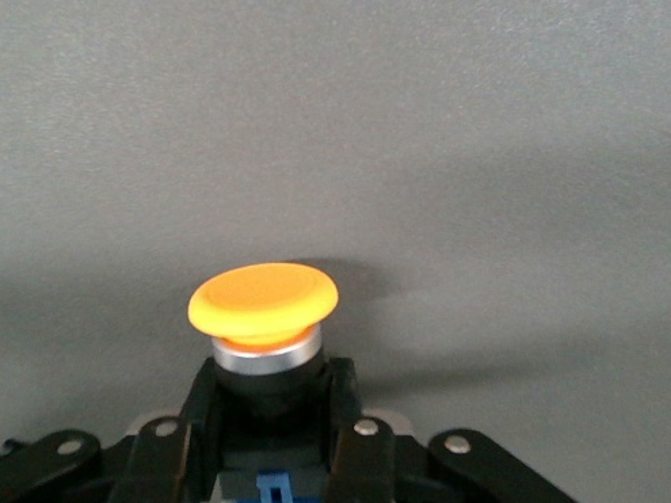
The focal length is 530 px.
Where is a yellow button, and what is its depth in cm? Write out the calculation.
Location: (258, 307)
Opposite edges: (189, 306), (334, 306)
Span in the image = 334 - 189 = 145 px
Real span ~ 3.9 cm
Depth = focal length * real span / span in the image = 530 * 3.9 / 145 = 14.3 cm
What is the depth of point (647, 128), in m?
0.156
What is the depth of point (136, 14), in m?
0.159
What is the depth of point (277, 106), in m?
0.161
